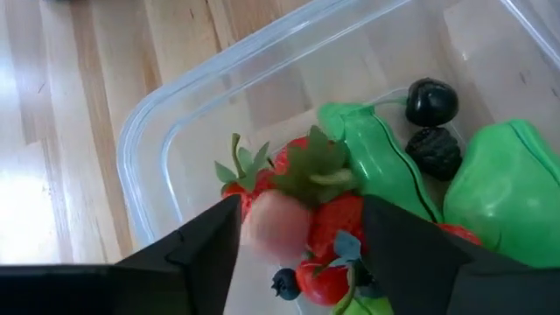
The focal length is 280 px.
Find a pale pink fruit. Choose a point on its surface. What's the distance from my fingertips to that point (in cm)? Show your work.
Where the fingertips would meet: pixel (308, 209), depth: about 11.0 cm
Pale pink fruit: pixel (276, 223), depth: about 11.5 cm
Ahead = object depth - fingertip depth = 11.5 - 11.0 = 0.5 cm
Right of the fingertips: about -1.2 cm
Down from the fingertips: about 0.7 cm
Distance = sqrt(ahead^2 + right^2 + down^2) = sqrt(0.5^2 + (-1.2)^2 + 0.7^2) = 1.5 cm
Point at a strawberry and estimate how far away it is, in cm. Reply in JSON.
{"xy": [246, 184], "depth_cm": 13.0}
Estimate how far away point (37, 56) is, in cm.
21.8
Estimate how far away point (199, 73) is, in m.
0.188
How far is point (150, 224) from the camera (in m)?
0.177
